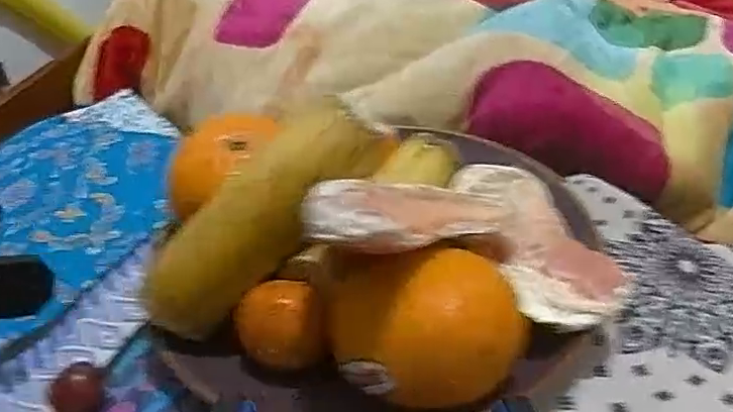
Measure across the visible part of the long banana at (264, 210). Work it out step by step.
Actual span ≈ 10.3 cm
Edges: (153, 322), (357, 118)
Span in pixels = √((357 - 153)² + (322 - 118)²) = 288 px
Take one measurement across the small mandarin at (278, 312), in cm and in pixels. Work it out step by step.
Actual span ≈ 3.2 cm
Edges: (278, 280), (278, 372)
Span in pixels = 372 - 280 = 92 px
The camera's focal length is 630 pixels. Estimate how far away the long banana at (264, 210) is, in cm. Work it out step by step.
Depth = focal length × actual span / span in pixels = 630 × 10.3 / 288 = 22.5 cm
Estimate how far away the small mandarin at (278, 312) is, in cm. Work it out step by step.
Depth = focal length × actual span / span in pixels = 630 × 3.2 / 92 = 21.9 cm
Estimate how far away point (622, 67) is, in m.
0.48
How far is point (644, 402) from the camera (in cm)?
21.3
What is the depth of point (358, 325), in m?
0.19
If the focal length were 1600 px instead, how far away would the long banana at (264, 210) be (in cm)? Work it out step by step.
Depth = focal length × actual span / span in pixels = 1600 × 10.3 / 288 = 57.2 cm
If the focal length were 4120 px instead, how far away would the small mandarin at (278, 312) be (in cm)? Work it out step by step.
Depth = focal length × actual span / span in pixels = 4120 × 3.2 / 92 = 143.3 cm
